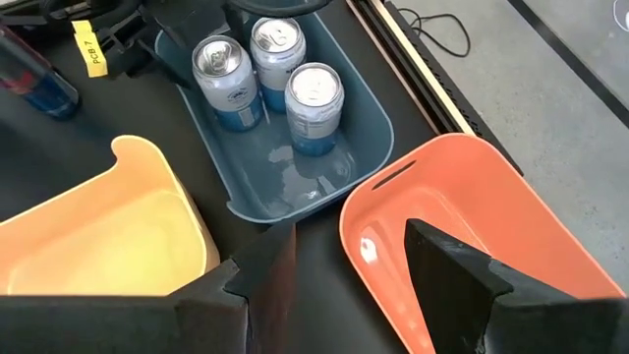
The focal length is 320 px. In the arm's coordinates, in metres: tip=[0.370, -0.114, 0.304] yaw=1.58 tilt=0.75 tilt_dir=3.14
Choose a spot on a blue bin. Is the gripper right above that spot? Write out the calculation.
Blue bin: at (364, 108)
Where the gripper would land: (325, 287)
Error right in the picture ≈ 0.042 m
Error up in the picture ≈ 0.185 m
Picture right, in the arm's axes = (cos(yaw), sin(yaw)) = (cos(1.58), sin(1.58)) = (-0.009, 1.000)
Picture up, in the arm's axes = (-sin(yaw), cos(yaw)) = (-1.000, -0.009)
Move = error right × picture right + error up × picture up = 0.042 × (-0.009, 1.000) + 0.185 × (-1.000, -0.009) = (-0.185, 0.040) m
Target = tip + move = (0.370, -0.114) + (-0.185, 0.040) = (0.185, -0.074) m
Distance to move = √((-0.185)² + 0.040²) = 0.189 m
Lined up (within 0.02 m)? 0.189 ≥ 0.02, so no
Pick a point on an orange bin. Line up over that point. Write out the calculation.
Orange bin: at (462, 206)
Where the gripper would land: (325, 287)
Error right in the picture ≈ 0.176 m
Error up in the picture ≈ 0.098 m
Picture right, in the arm's axes = (cos(yaw), sin(yaw)) = (cos(1.58), sin(1.58)) = (-0.009, 1.000)
Picture up, in the arm's axes = (-sin(yaw), cos(yaw)) = (-1.000, -0.009)
Move = error right × picture right + error up × picture up = 0.176 × (-0.009, 1.000) + 0.098 × (-1.000, -0.009) = (-0.100, 0.175) m
Target = tip + move = (0.370, -0.114) + (-0.100, 0.175) = (0.270, 0.061) m
Distance to move = √((-0.100)² + 0.175²) = 0.202 m
Already lined up (within 0.02 m)? 0.202 ≥ 0.02, so no
